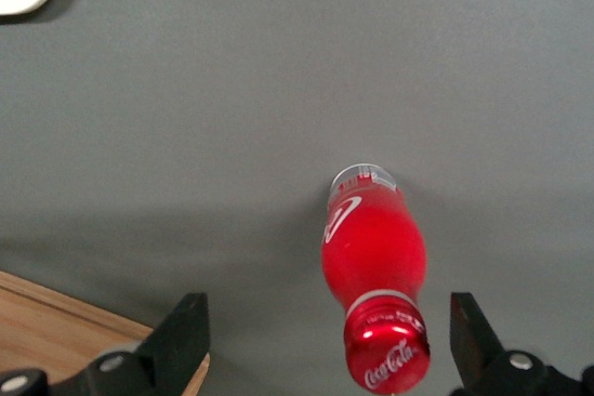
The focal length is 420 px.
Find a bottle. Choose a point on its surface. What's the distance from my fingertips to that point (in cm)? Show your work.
Where the fingertips would meet: at (324, 300), depth ≈ 15.5 cm
Bottle: at (375, 265), depth ≈ 16.9 cm
Ahead = object depth - fingertip depth = 16.9 - 15.5 = 1.4 cm
Right of the fingertips ≈ 2.0 cm
Down from the fingertips ≈ -1.0 cm
Distance = √(ahead² + right² + down²) = √(1.4² + 2.0² + (-1.0)²) = 2.6 cm
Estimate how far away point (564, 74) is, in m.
0.296
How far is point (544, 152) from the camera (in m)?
0.306
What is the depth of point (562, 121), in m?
0.302
